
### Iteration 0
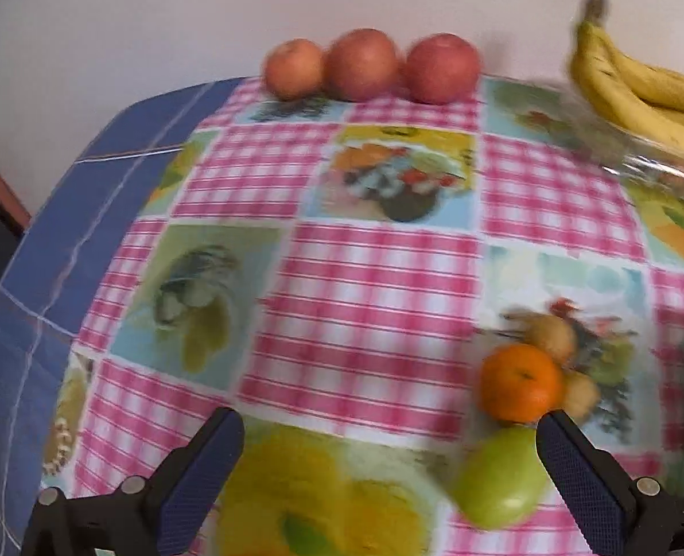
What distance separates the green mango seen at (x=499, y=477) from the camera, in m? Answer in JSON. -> {"estimate_m": 0.111}
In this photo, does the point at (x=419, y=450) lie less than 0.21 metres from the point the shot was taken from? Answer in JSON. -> {"estimate": true}
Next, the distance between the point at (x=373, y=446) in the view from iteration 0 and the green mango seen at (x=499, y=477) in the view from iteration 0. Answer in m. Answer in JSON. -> {"estimate_m": 0.066}

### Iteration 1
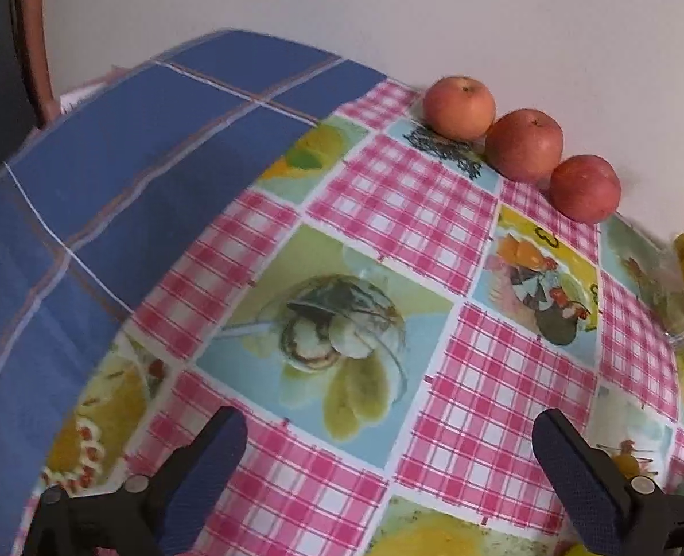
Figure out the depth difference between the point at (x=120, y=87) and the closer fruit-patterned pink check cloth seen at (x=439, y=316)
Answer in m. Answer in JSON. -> {"estimate_m": 0.095}
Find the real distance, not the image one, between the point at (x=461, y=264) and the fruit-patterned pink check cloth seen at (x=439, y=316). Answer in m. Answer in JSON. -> {"estimate_m": 0.046}
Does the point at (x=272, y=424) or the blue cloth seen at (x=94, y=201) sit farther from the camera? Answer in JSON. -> {"estimate": "blue cloth seen at (x=94, y=201)"}

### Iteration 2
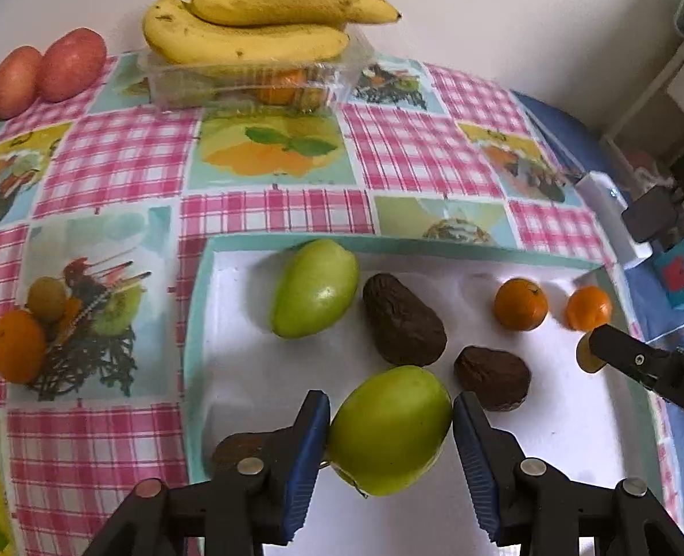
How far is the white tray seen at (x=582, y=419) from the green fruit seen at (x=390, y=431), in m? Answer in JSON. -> {"estimate_m": 0.186}
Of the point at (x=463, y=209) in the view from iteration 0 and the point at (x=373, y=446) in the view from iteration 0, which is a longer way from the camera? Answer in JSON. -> {"estimate": "point at (x=463, y=209) in the view from iteration 0"}
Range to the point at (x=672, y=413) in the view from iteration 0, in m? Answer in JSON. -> {"estimate_m": 0.124}
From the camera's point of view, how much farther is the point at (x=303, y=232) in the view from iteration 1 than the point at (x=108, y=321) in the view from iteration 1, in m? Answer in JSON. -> {"estimate_m": 0.053}
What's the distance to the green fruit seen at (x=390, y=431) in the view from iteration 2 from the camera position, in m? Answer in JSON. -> {"estimate_m": 0.096}
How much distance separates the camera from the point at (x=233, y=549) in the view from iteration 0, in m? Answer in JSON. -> {"estimate_m": 0.137}
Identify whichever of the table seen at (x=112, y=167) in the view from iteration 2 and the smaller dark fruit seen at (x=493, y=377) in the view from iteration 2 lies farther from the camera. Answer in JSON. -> {"estimate": "table"}
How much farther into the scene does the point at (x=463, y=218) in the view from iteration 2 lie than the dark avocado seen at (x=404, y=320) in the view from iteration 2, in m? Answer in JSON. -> {"estimate_m": 0.080}
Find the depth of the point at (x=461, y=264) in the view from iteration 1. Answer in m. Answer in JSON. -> {"estimate_m": 0.235}
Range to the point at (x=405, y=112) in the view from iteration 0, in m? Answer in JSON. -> {"estimate_m": 0.302}
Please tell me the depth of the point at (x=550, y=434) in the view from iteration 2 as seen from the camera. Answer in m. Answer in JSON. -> {"estimate_m": 0.180}
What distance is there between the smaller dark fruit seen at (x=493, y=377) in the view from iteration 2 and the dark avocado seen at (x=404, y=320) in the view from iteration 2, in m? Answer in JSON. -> {"estimate_m": 0.058}
